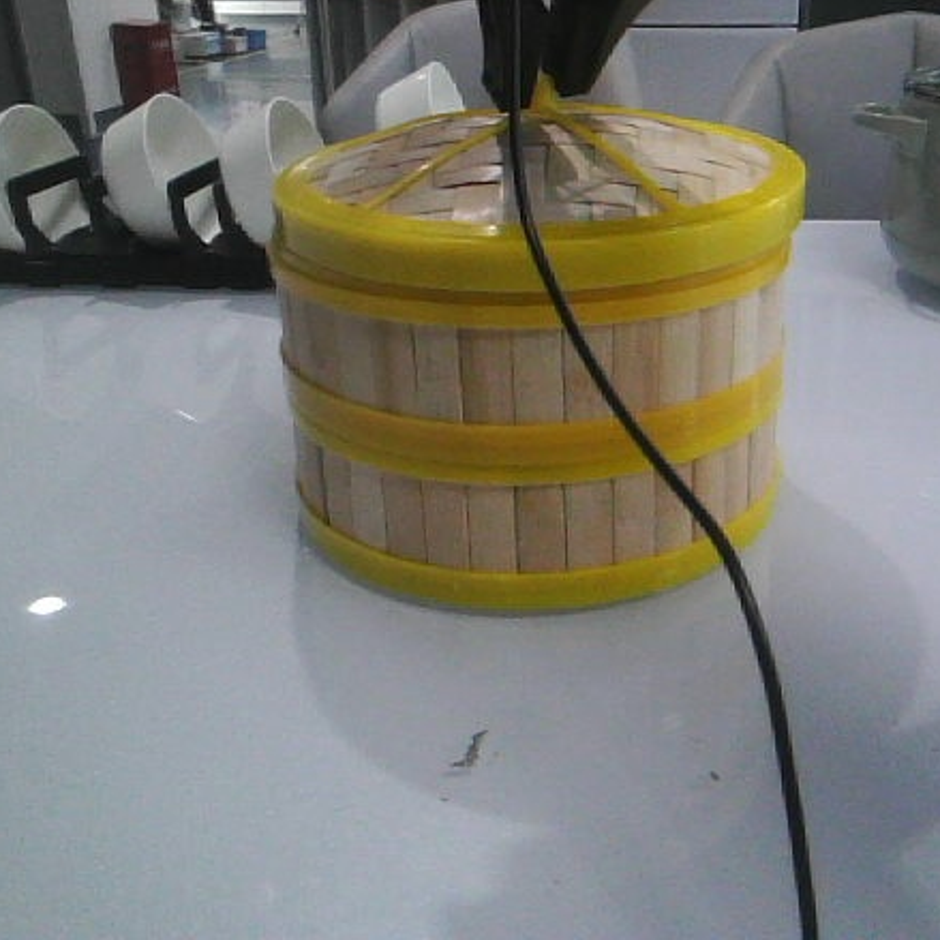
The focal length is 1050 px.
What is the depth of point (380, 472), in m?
0.393
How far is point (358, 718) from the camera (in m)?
0.352
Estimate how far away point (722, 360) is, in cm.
39.5
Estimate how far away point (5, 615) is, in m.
0.404
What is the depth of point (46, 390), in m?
0.606
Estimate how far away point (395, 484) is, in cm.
39.2
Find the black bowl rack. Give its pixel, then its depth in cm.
(71, 236), 84.5 cm
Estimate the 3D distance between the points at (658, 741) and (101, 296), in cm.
61.3
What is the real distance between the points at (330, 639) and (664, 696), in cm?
12.7
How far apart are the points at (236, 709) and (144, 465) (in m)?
0.213
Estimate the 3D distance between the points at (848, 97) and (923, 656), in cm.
83.7
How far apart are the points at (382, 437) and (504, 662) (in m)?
0.093
